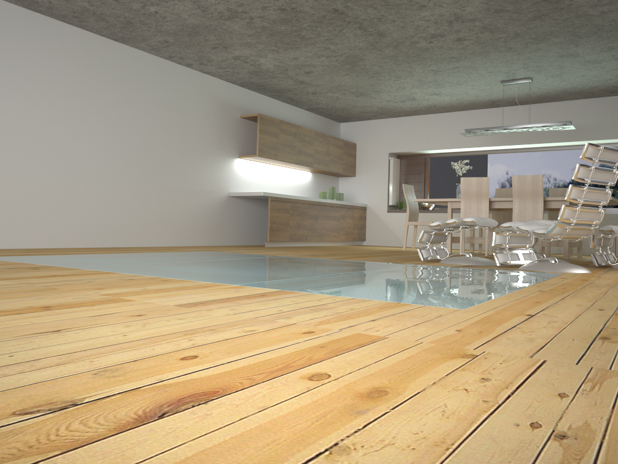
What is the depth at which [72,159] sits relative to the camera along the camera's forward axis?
5.91 meters

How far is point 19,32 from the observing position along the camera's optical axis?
5.41 metres

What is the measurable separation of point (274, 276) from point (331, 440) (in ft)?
7.89

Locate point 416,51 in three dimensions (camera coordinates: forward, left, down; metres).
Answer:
(6.44, -1.30, -1.97)

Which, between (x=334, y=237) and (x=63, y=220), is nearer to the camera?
(x=63, y=220)

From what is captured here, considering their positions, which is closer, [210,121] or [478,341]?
[478,341]

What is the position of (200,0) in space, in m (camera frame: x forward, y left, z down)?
(5.16, 1.04, -2.07)

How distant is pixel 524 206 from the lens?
21.7 feet

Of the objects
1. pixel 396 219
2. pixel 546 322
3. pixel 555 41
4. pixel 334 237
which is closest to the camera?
pixel 546 322

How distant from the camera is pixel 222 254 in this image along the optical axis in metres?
5.49

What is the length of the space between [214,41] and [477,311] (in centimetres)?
525

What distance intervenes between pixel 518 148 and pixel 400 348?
887 centimetres

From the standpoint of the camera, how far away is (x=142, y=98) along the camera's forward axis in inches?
264

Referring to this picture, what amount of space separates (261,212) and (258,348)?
24.7 feet

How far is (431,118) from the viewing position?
32.1ft

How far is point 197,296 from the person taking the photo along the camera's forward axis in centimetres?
211

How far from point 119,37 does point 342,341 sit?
5.90 metres

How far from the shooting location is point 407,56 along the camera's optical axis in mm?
6623

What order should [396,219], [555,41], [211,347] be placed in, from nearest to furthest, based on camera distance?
[211,347] < [555,41] < [396,219]

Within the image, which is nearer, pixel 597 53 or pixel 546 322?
pixel 546 322

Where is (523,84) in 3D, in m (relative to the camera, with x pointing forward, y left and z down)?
(7.73, -3.10, -1.89)

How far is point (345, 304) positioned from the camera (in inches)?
79.5

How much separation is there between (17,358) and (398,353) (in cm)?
81
